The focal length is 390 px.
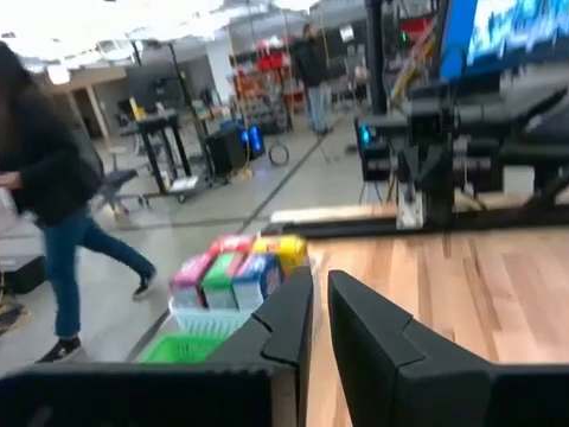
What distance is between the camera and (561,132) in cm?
74.3

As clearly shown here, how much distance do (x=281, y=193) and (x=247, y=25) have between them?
8.582 ft

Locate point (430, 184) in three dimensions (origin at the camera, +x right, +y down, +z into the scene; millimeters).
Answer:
(226, -45, 592)

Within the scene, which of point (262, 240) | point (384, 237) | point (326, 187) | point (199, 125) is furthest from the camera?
point (199, 125)

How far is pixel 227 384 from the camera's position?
36mm

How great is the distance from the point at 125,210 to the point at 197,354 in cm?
351.0

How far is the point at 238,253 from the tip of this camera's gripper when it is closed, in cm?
40.9

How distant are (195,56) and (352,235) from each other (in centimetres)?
447.8

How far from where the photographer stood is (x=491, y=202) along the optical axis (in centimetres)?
69.6

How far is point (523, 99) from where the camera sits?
88.9 centimetres

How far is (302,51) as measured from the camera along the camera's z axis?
437.9 cm

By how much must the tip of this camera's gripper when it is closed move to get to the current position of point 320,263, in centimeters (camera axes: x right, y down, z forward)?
(5.3, 6.8, 56.0)

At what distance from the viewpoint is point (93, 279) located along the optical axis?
2.522 meters

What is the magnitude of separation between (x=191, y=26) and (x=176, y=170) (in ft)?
6.490

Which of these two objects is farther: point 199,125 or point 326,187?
point 199,125

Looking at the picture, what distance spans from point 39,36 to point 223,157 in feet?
8.557

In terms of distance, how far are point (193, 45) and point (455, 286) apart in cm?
470.7

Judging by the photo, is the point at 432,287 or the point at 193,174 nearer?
the point at 432,287

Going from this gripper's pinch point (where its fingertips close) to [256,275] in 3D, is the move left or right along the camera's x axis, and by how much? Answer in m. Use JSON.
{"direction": "left", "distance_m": 0.043}

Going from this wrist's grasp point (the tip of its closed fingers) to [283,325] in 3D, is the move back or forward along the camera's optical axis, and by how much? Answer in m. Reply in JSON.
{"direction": "back", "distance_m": 0.038}

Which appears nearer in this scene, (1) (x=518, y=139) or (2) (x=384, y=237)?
(2) (x=384, y=237)

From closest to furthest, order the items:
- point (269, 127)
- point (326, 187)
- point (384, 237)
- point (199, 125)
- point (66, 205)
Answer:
point (384, 237) → point (66, 205) → point (326, 187) → point (199, 125) → point (269, 127)

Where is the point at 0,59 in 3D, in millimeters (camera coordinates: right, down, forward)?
(-1095, -592, 1466)

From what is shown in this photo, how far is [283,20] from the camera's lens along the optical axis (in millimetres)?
4626

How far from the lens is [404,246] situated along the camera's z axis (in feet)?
2.161

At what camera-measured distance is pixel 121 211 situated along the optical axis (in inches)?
143.97

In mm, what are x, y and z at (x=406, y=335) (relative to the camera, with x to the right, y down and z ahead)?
(21, 21, 67)
